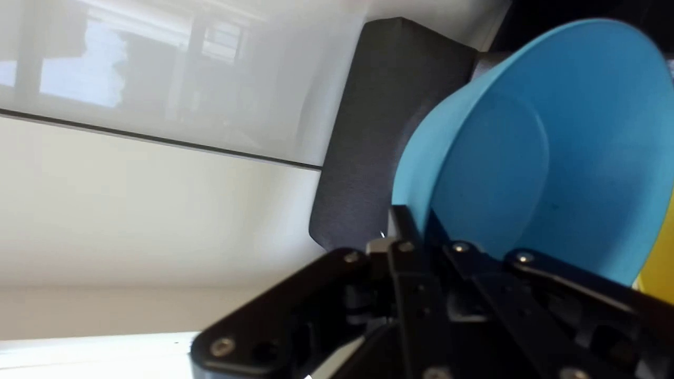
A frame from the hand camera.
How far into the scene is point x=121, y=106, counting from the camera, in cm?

About 118.6 centimetres from the camera.

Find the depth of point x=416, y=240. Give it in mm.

I'd estimate 132 millimetres.

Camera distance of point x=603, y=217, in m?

0.225 metres.

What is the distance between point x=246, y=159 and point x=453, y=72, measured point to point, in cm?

That's roughly 80.9 centimetres.

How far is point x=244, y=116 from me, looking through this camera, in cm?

Estimated at 136.9 centimetres.

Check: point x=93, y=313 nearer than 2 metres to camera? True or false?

True

